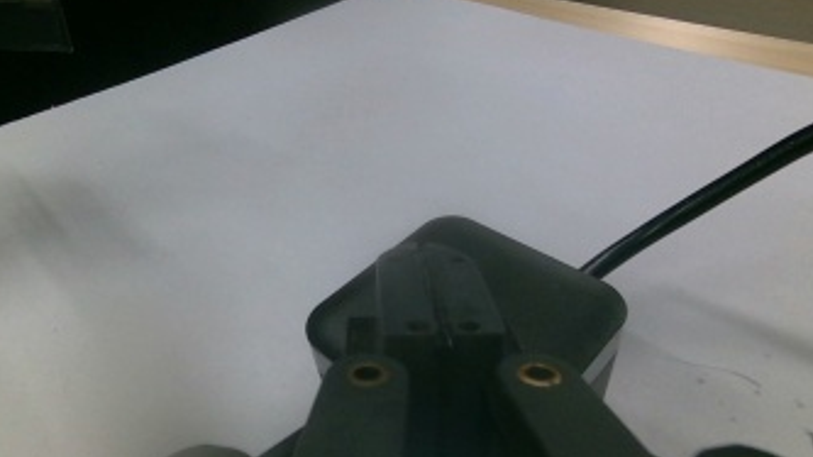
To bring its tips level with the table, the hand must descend 7 cm.
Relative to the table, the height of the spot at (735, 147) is 0 cm.
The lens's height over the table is 15 cm.
